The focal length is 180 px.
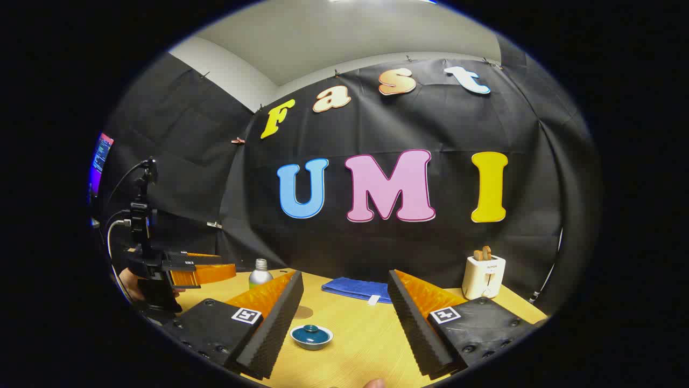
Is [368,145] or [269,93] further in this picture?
[269,93]

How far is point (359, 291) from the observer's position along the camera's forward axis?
59.1 cm

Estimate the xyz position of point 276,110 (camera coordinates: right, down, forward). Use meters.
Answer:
(-0.609, -0.882, 1.244)

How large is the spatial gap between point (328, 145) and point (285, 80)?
8.658 feet

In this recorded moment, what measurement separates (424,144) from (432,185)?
0.204 meters

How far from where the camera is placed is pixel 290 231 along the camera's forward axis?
0.909 metres

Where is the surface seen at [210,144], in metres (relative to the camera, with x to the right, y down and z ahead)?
(-1.089, -0.492, 0.997)

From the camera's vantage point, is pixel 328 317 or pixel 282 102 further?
pixel 282 102

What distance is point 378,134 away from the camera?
0.750m

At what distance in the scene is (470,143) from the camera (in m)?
0.531

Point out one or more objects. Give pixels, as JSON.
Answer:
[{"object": "teal-lidded teacup", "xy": [311, 336]}]

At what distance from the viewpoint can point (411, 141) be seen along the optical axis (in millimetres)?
671

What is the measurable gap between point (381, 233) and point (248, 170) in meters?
1.100

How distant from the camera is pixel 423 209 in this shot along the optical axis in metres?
0.614

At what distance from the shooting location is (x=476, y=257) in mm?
440

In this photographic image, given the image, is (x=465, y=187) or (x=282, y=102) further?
(x=282, y=102)

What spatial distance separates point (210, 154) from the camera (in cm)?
100.5

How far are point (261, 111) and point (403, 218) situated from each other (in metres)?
1.683
